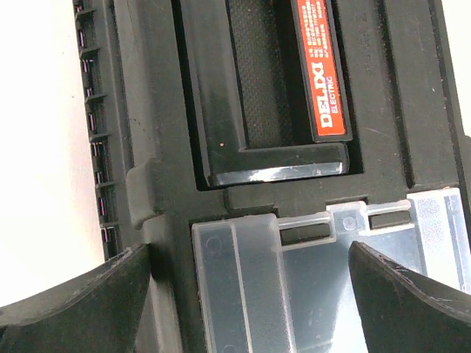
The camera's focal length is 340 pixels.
<question>Given the gripper's current pointing direction, how far ahead of the fingertips is the red label (centimetres)? Round it.</question>
<answer>about 10 cm</answer>
<question>What is the lateral distance, with direction, from the gripper tips to the red label (centimetres)? Round it.</question>
<answer>right by 4 cm</answer>
